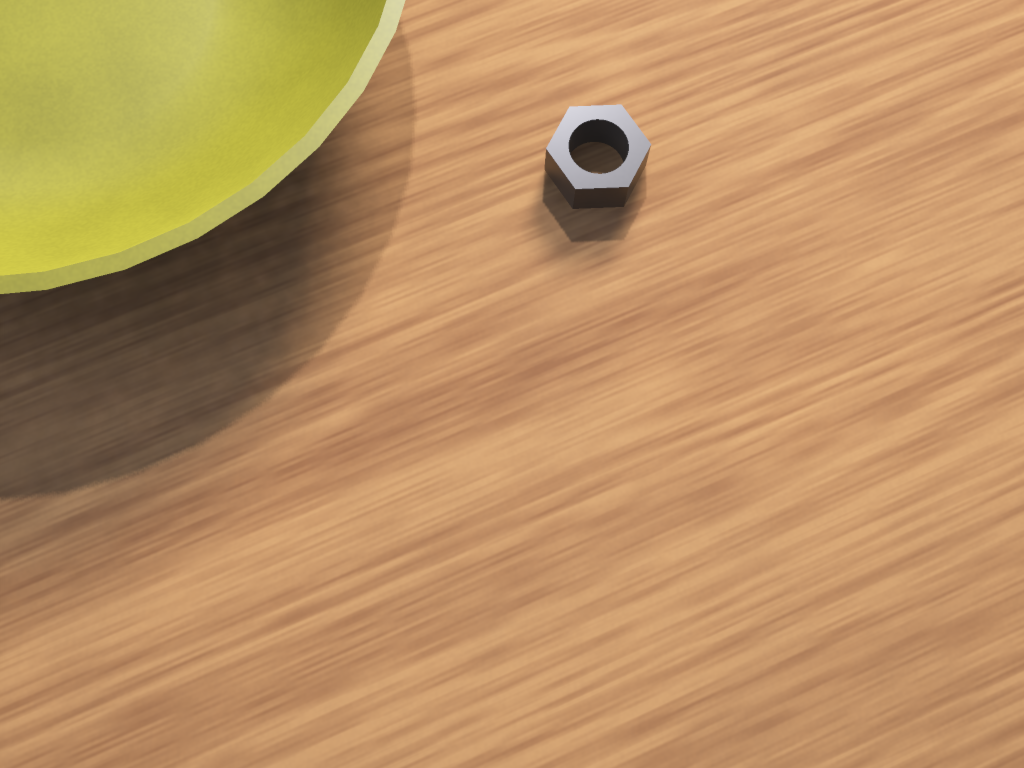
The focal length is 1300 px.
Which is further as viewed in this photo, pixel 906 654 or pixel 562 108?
pixel 562 108

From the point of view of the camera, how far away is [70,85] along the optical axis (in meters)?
0.235

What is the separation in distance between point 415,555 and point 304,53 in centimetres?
9.0

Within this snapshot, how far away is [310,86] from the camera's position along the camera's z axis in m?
0.222

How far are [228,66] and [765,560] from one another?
13.0 centimetres

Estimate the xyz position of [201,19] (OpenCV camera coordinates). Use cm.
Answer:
(-5.7, -6.7, 24.0)

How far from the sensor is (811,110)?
240mm

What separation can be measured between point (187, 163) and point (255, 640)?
0.273 ft

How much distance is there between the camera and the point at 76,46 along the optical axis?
238mm

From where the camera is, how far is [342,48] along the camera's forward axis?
22.1 cm

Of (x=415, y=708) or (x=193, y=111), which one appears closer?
(x=415, y=708)

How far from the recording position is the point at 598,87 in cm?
24.1

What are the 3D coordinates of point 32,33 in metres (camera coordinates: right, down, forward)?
(-0.088, -0.064, 0.238)

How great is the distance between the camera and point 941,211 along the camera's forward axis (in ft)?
0.770

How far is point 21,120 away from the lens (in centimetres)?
23.3
